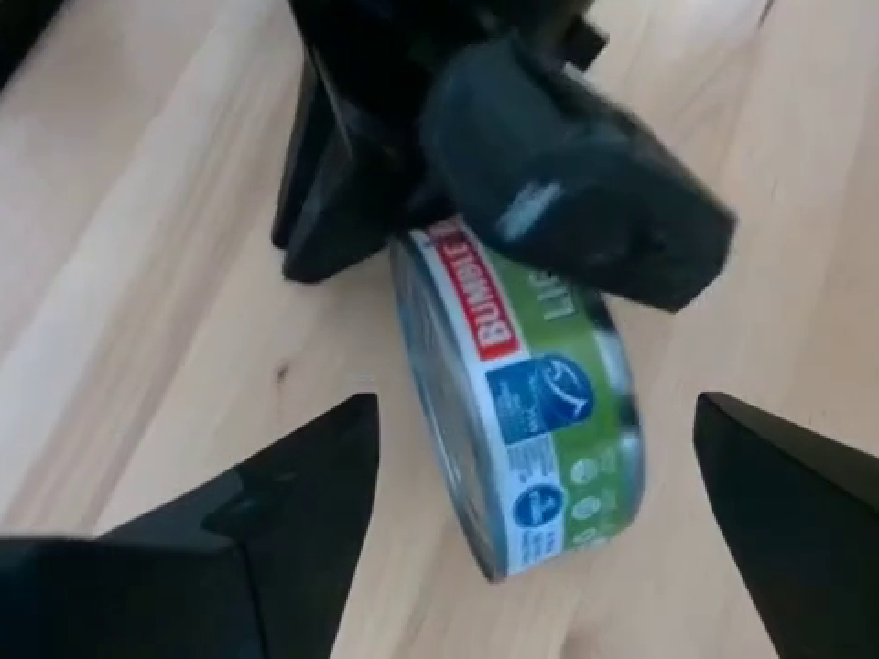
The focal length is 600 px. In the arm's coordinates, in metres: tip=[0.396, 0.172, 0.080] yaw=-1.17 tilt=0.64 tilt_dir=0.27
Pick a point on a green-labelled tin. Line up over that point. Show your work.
Green-labelled tin: at (517, 350)
Where the gripper would land: (533, 430)
Gap right in the picture ~ -0.003 m
Gap up in the picture ~ 0.014 m
Picture right, in the arm's axes = (cos(yaw), sin(yaw)) = (cos(-1.17), sin(-1.17)) = (0.390, -0.921)
Picture up, in the arm's axes = (-sin(yaw), cos(yaw)) = (0.921, 0.390)
Move = gap right * picture right + gap up * picture up = -0.003 * (0.390, -0.921) + 0.014 * (0.921, 0.390) = (0.012, 0.008) m
Goal = tip + move = (0.396, 0.172) + (0.012, 0.008) = (0.408, 0.180) m
Distance to move = sqrt(0.012**2 + 0.008**2) = 0.014 m
Already lined up (within 0.02 m)? 0.014 < 0.02, so yes
